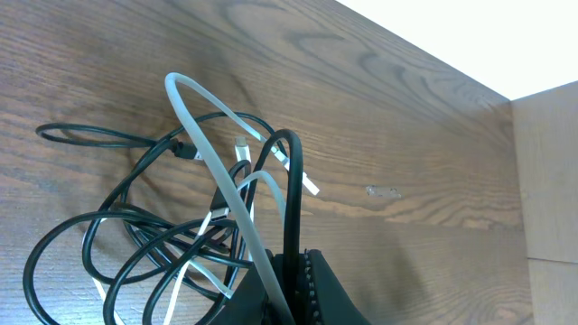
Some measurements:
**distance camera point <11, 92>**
around 24.7 centimeters

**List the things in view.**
A wood-grain surface, looped black cords, pale blue-white strips, a black gripper and a plain light-coloured area at the right are in view.

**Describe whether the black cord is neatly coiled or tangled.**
Loosely looped and tangled

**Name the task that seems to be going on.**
Handling a bundle of cables

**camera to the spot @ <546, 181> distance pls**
around 69.4 centimeters

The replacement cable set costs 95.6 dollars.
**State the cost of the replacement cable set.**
The replacement cable set costs 95.6 dollars.

